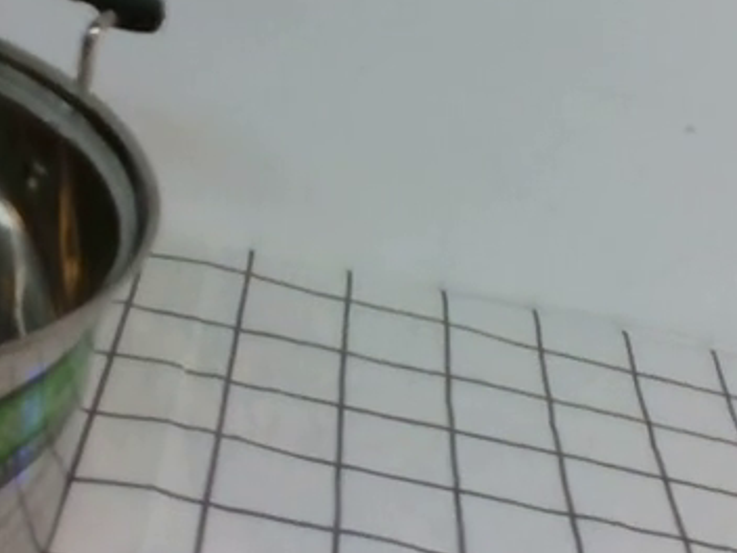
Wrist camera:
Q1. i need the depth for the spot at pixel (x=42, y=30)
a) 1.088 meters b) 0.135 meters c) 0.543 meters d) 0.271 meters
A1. c) 0.543 meters

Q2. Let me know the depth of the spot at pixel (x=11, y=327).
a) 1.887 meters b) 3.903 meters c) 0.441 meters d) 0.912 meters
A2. c) 0.441 meters

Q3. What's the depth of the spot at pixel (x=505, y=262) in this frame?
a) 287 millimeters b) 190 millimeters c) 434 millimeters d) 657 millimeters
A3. d) 657 millimeters

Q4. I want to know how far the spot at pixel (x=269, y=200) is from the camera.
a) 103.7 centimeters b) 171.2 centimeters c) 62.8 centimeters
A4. c) 62.8 centimeters

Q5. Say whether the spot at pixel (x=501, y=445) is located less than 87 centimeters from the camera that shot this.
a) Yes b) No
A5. a) Yes

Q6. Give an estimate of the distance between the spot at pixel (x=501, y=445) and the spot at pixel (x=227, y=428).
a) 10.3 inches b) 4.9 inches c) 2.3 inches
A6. b) 4.9 inches

